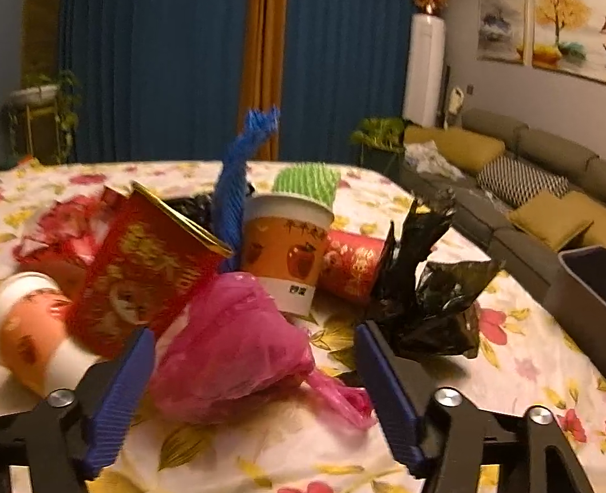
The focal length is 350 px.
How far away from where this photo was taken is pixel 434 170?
87.41 inches

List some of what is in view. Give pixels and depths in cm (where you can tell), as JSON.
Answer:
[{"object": "red cup", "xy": [351, 261], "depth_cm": 28.5}, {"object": "green foam net", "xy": [305, 178]}, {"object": "crumpled pink plastic bag", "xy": [237, 347], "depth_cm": 15.7}, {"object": "black plastic bag", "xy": [425, 301], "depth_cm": 21.5}, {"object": "upright orange apple cup", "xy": [282, 254], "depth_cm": 24.2}, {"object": "tilted red-and-gold cup", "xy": [138, 278], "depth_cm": 15.8}]

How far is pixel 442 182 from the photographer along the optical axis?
6.910 ft

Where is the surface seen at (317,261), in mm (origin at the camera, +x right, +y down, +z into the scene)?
(10, 10, 254)

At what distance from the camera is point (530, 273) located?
131.2 cm

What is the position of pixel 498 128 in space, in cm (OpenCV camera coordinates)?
(157.6, -90.1, 233.2)

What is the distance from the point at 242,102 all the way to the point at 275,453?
121.85 inches

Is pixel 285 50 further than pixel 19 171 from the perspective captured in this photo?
Yes

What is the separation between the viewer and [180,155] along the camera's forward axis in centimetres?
293.0

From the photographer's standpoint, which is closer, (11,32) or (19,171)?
(19,171)

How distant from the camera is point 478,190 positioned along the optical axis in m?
2.10

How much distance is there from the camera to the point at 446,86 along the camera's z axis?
3.10 metres

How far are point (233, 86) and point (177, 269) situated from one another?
9.983ft

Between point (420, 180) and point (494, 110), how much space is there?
1271 mm

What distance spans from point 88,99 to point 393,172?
8.755 ft

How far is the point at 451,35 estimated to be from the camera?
284.4 cm

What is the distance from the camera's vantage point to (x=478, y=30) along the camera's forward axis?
8.161ft

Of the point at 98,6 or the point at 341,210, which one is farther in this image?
the point at 98,6
